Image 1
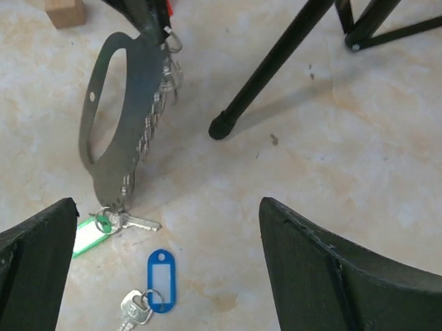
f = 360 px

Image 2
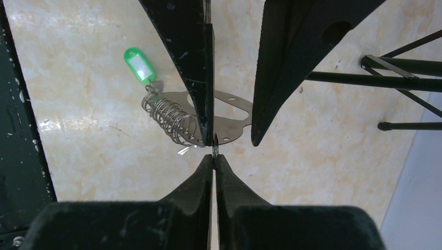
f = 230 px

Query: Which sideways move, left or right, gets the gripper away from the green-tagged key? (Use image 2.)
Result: right
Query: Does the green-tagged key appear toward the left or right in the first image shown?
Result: left
